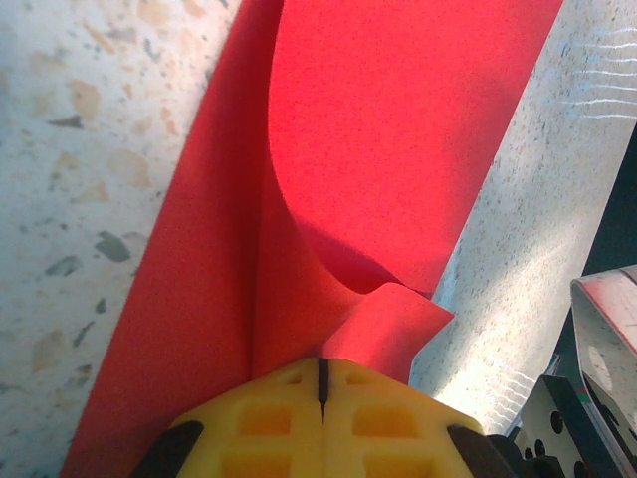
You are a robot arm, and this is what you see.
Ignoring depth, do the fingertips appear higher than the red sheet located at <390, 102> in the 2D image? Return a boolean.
false

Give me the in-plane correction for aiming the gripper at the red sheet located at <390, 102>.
right 1.4 cm, up 6.1 cm

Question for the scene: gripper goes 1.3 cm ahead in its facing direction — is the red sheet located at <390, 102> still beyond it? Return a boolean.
true

